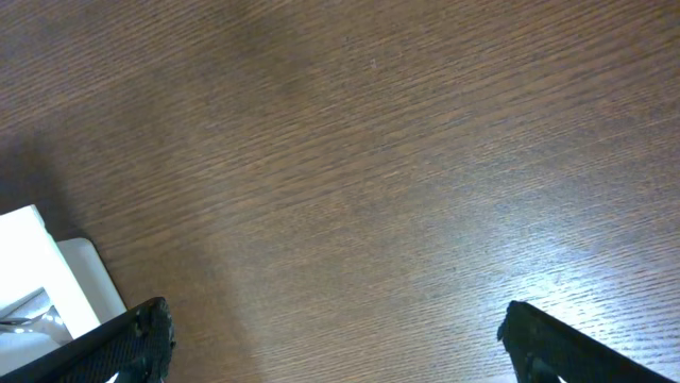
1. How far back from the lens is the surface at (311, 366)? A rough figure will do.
23 centimeters
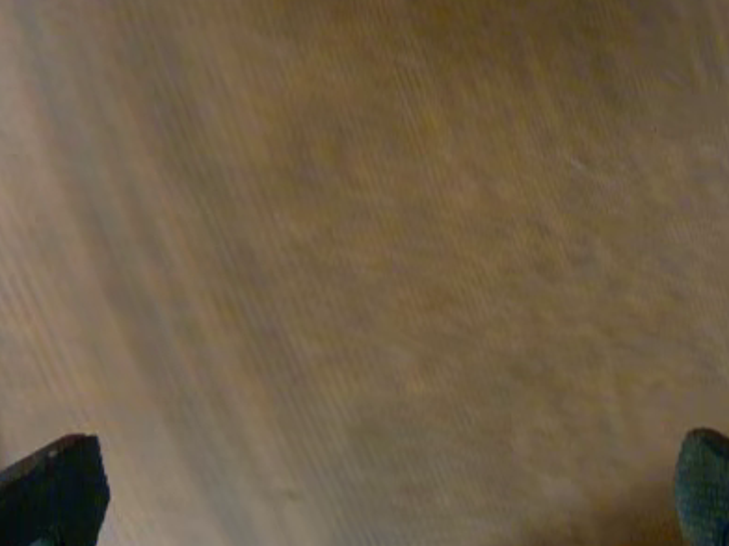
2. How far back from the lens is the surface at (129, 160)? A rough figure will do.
15 centimeters
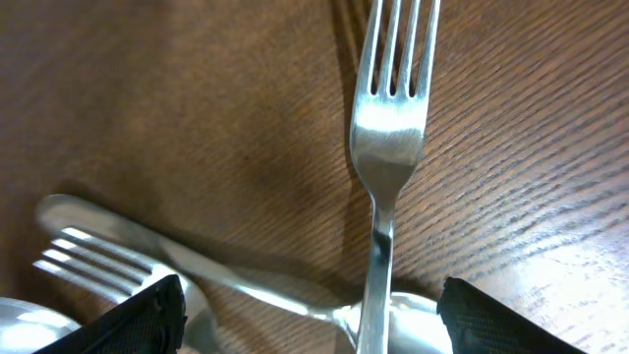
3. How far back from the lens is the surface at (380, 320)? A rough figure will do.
11 centimeters
